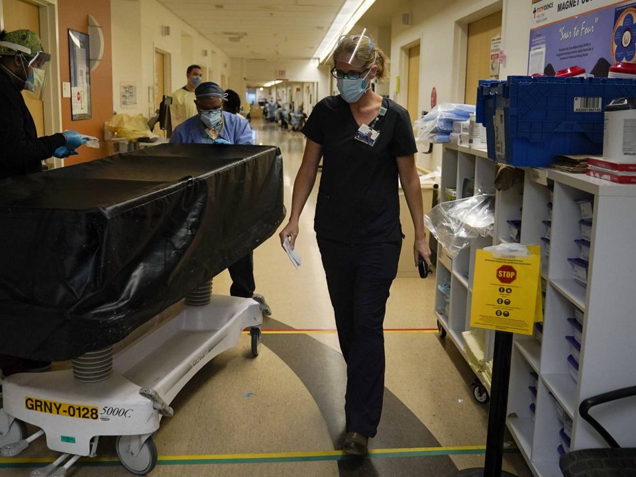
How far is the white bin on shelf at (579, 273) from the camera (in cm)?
216.4
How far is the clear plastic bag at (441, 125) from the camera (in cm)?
367.4
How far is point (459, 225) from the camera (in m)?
3.01
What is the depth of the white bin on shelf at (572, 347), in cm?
218.8
